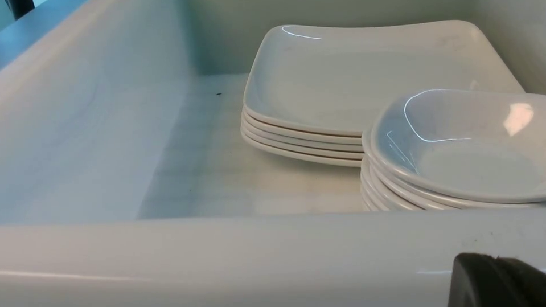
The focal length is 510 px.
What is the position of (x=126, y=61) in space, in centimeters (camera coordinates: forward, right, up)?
(40.3, -11.2, 7.1)

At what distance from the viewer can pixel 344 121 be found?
424mm

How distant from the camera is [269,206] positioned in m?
0.379

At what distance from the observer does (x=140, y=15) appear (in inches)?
17.45

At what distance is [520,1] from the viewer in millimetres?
473

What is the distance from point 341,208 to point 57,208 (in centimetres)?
18.9

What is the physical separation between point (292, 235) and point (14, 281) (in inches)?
2.98

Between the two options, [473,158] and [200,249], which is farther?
[473,158]

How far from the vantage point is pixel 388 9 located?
579 millimetres

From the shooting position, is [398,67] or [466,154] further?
[398,67]

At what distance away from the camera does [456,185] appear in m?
0.289

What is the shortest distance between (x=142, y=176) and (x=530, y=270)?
33.9cm

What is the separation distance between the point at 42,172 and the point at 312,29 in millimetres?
372

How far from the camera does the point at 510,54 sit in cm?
48.6

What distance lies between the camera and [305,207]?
0.377m

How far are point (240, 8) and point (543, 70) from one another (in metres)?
0.322

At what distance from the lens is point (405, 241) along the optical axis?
0.148m

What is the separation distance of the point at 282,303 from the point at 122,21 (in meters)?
0.323

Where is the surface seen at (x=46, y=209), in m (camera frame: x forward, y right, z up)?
(0.277, -0.118, -0.030)

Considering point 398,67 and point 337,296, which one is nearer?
point 337,296

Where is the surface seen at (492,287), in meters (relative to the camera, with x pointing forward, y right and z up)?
(0.095, 0.041, -0.025)

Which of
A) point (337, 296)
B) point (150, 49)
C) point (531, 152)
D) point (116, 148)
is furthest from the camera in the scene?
point (150, 49)

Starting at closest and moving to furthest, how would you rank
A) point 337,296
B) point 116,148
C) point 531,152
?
point 337,296
point 531,152
point 116,148
